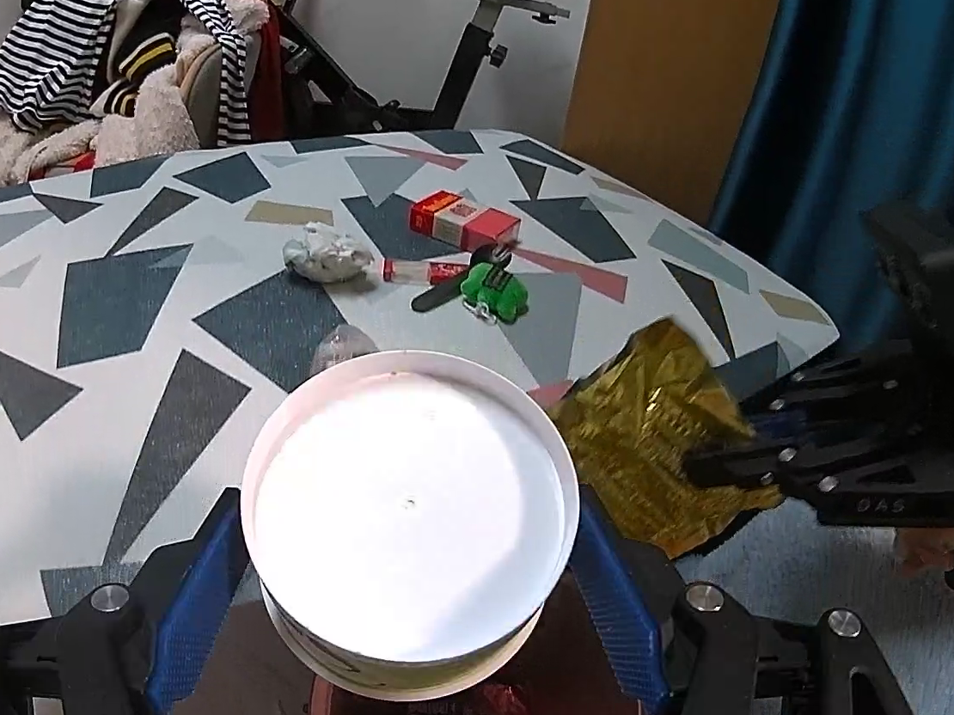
1. Reading the image line by line, starting at the top like a page of text, which of the crumpled grey-white paper ball at pixel (327,253) or the white-and-green paper cup at pixel (409,522) comes earlier?
the crumpled grey-white paper ball
2. A crop window starts centred on the image; to move it farther from the crumpled grey-white paper ball at pixel (327,253), should it slide right or left?
right
